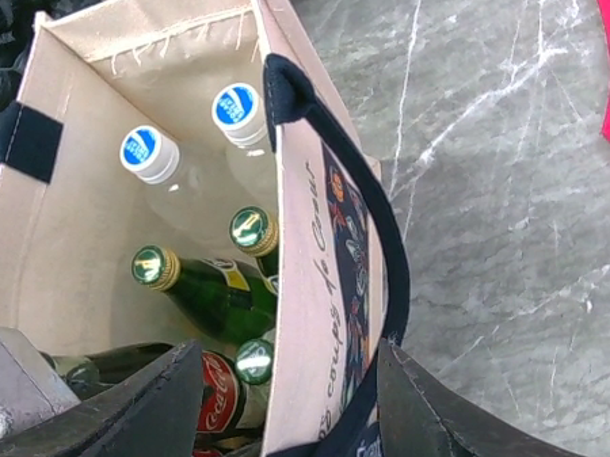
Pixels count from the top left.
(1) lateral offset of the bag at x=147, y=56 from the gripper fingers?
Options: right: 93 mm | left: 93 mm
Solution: left: 93 mm
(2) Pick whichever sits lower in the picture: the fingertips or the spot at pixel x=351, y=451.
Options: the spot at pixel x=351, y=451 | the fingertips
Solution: the spot at pixel x=351, y=451
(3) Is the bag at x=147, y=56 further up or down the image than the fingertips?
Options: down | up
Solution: up
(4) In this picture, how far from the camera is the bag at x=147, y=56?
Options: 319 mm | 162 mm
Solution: 319 mm
